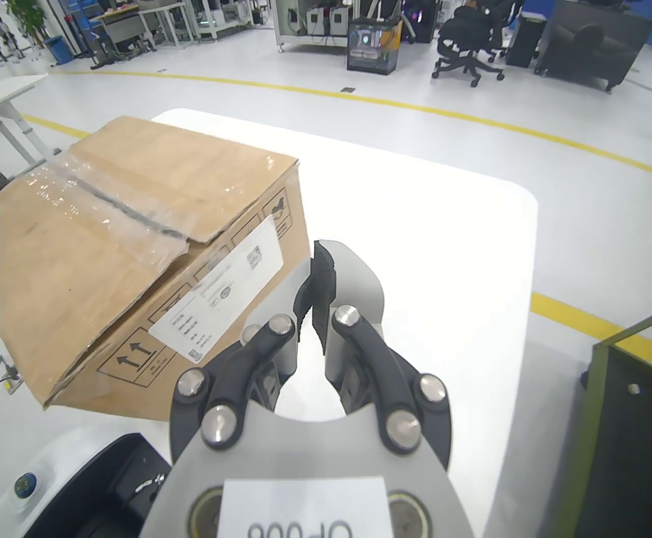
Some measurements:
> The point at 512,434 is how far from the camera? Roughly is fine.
Approximately 2 feet
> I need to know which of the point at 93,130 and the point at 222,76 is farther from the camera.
The point at 222,76
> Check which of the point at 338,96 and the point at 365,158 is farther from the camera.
The point at 338,96
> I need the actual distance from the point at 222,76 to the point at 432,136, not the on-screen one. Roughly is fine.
Approximately 8 feet
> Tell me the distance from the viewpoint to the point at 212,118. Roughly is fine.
Approximately 2 feet
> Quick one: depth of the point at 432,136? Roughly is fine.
Approximately 6 feet
